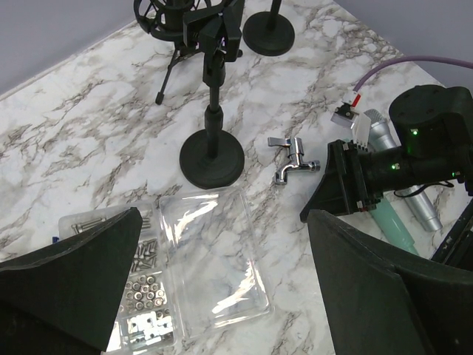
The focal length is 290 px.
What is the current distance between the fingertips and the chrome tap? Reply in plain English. The gap between the jaw tips and the chrome tap is about 14.6 inches.
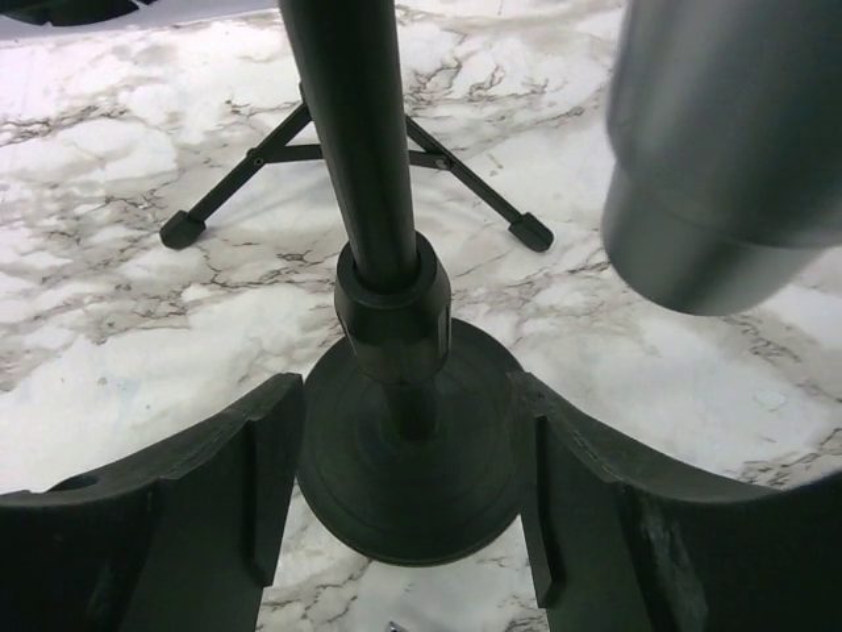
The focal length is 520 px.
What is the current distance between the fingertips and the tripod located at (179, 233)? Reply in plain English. The gap between the jaw tips and the tripod located at (179, 233) is about 7.1 inches.
